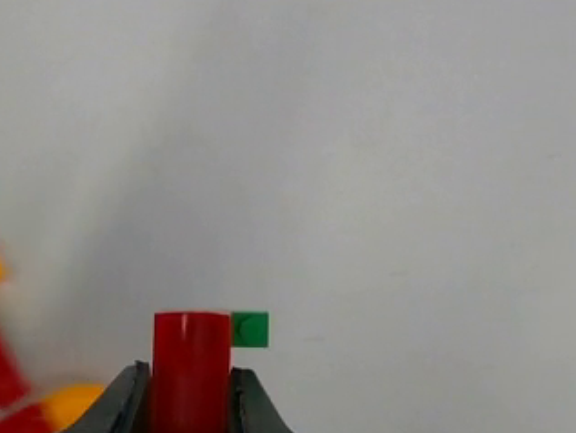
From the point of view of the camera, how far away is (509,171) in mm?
416

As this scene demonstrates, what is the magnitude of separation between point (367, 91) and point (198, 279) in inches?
5.53

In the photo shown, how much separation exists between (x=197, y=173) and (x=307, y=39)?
9.9 centimetres

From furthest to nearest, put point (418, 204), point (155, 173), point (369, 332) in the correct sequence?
point (418, 204), point (369, 332), point (155, 173)

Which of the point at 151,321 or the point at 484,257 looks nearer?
the point at 151,321

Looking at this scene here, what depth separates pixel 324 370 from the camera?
0.343m

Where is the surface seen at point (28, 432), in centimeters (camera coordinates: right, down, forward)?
(-10.3, 8.5, 26.7)

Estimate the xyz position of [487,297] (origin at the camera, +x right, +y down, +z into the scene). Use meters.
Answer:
(0.106, 0.044, 0.390)

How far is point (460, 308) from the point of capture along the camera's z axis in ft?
1.251

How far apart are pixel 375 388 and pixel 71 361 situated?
0.487 feet

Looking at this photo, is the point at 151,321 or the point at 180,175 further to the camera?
the point at 180,175

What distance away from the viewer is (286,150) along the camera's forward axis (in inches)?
14.38

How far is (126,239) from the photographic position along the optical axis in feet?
1.057

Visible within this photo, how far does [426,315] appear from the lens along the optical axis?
372 mm

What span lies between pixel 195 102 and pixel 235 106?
21 mm

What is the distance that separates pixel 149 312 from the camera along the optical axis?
1.043ft

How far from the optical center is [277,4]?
0.385 metres

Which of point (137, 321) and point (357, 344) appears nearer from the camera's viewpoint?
point (137, 321)

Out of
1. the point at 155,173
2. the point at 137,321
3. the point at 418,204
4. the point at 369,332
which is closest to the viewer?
the point at 137,321

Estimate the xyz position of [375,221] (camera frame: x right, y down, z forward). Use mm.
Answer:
(44, 3, 375)

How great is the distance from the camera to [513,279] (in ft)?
1.307

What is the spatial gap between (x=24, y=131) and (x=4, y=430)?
0.437 ft

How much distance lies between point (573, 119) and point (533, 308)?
0.120 meters
